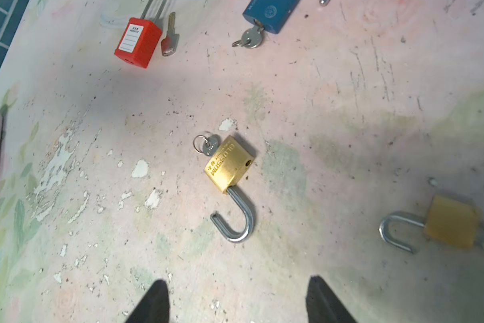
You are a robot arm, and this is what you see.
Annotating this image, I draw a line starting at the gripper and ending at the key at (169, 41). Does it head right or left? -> left
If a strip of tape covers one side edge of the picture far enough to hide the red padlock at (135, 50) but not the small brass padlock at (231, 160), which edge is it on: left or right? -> left
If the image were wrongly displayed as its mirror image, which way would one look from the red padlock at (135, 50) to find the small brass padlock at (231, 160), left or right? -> left
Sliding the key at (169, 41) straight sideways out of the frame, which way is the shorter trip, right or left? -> left
